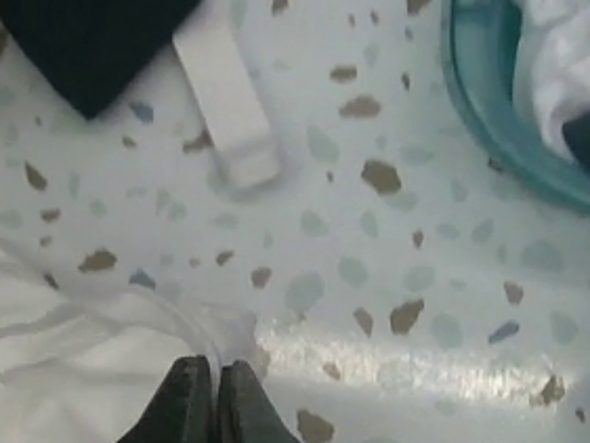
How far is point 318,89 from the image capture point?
0.433m

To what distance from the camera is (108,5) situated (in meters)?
0.399

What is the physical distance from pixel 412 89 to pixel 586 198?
0.428ft

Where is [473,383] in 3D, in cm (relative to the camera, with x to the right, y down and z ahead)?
(8.3, 7.6, 39.2)

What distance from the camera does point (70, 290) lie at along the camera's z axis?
403 millimetres

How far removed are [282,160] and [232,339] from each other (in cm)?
9.5

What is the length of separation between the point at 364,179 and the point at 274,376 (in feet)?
0.354

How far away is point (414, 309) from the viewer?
40.2 cm

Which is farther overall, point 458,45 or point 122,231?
point 122,231

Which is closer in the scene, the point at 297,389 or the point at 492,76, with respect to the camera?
the point at 492,76

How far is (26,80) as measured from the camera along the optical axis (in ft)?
1.426

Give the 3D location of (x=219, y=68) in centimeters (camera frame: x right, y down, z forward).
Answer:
(-3.8, -7.6, 41.5)

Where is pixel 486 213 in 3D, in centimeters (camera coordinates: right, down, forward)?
(9.3, -0.3, 41.5)

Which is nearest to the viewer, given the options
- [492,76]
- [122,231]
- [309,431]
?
[492,76]

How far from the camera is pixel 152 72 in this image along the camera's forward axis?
435mm

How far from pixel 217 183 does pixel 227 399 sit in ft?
1.001

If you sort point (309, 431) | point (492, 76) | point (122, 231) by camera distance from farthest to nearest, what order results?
point (122, 231) → point (309, 431) → point (492, 76)

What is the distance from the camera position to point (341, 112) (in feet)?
1.408

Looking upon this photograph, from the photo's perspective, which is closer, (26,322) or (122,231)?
(26,322)

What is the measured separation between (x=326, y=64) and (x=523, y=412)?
198 mm

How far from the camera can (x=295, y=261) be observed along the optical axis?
0.408 meters

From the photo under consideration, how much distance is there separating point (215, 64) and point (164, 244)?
0.093 metres

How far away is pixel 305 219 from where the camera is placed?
414 millimetres
